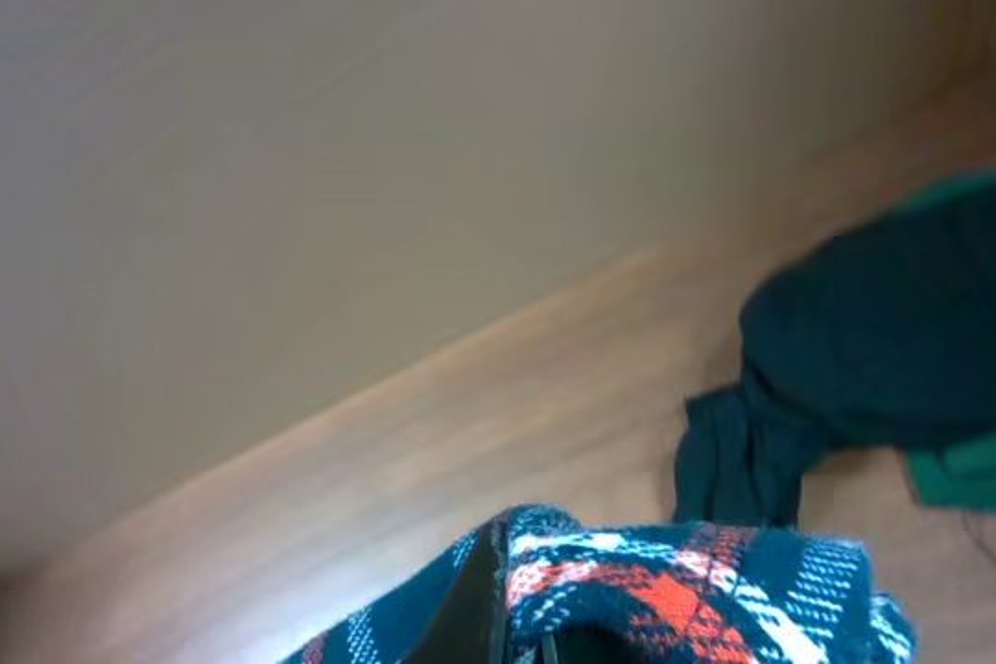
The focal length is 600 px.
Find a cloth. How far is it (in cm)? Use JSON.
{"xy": [937, 332], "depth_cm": 44.7}
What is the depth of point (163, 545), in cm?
80.6
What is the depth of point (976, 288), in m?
0.449
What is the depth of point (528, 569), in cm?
7.5
